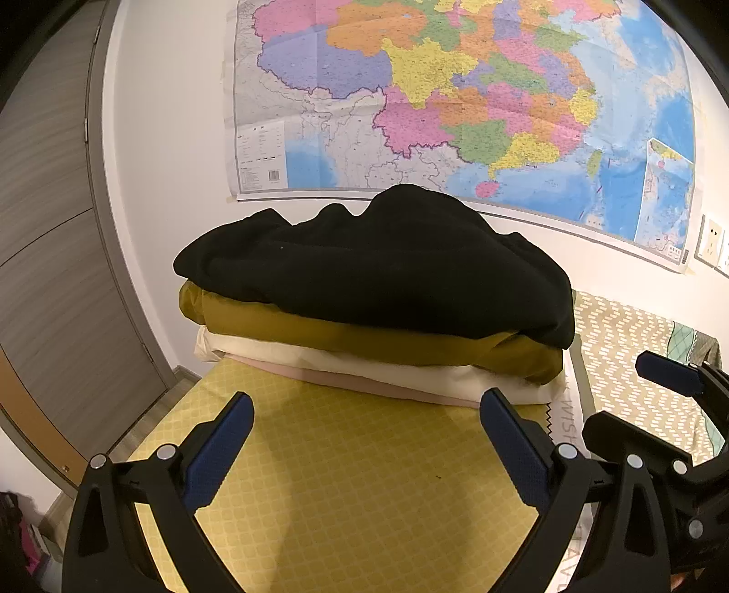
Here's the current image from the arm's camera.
I need to know which is nearer the camera, pixel x=203, y=158 or pixel x=387, y=205.
=> pixel x=387, y=205
What distance is pixel x=527, y=169 from the camera at, in cm?
=> around 31.8 cm
What's the camera depth reading for pixel x=204, y=113, in cm?
=> around 44.6 cm
Check: pixel x=330, y=142 nearer than 30 cm to camera?
=> no
